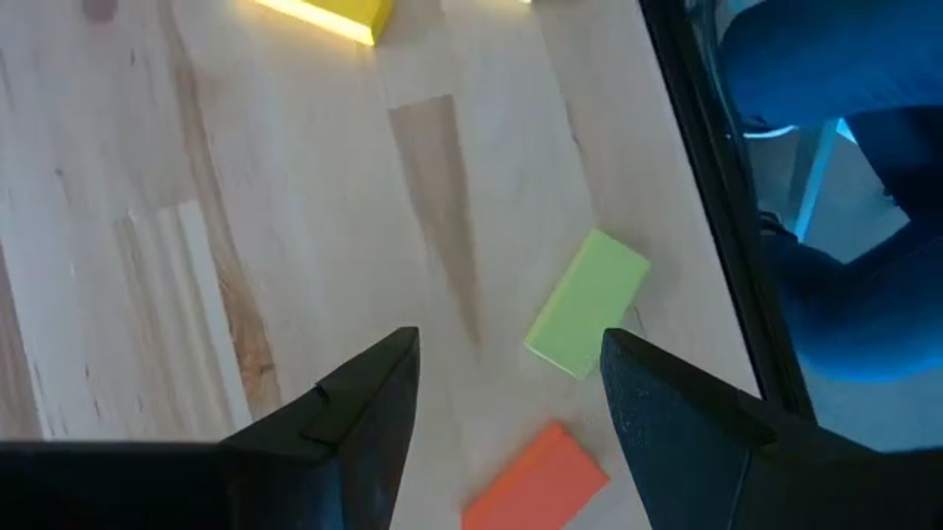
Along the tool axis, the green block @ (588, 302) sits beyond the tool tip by 98 millimetres.
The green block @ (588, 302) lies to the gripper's right.
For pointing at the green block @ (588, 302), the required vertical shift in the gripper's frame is down.
